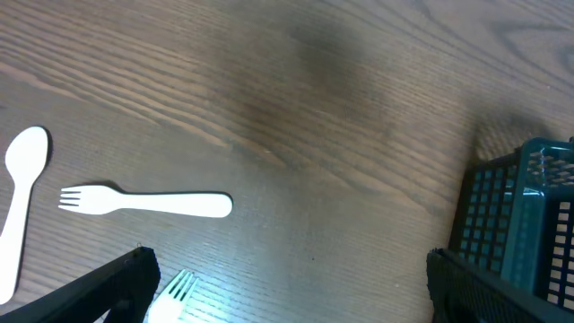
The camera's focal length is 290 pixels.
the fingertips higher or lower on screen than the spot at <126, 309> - higher
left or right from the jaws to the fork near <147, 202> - left
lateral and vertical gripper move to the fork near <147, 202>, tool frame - 136 mm to the left, 87 mm down
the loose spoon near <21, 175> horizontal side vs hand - left
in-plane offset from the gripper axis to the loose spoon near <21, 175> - 251 mm to the left, 58 mm down
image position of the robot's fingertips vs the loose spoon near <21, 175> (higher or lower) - lower
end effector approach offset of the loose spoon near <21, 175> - 166 mm
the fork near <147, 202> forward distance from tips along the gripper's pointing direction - 164 mm
